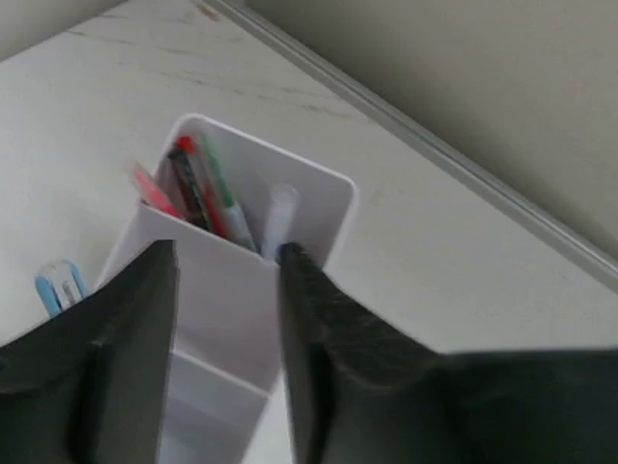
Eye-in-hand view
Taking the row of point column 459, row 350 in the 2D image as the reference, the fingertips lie above it.
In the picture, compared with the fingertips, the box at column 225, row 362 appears lower.
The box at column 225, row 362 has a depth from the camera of 28 centimetres.
